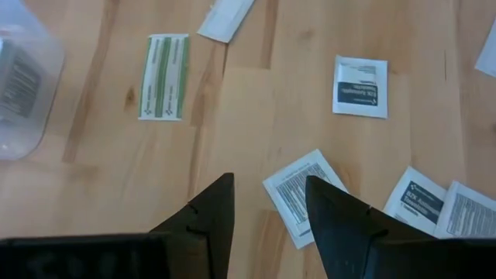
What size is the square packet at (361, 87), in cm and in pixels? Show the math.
True size ~ 4.9 cm
Endpoints: (334, 85), (387, 89)
Size in the image = sqrt((387 - 334)**2 + (89 - 85)**2) = 53 px
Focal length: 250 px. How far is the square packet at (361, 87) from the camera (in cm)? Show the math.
Distance from the camera = focal length * true size / size in the image = 250 * 4.9 / 53 = 23.1 cm
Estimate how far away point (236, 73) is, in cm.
23.8
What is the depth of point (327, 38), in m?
0.245
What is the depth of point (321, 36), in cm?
24.6
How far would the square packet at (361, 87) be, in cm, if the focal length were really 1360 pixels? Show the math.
Distance from the camera = focal length * true size / size in the image = 1360 * 4.9 / 53 = 125.7 cm
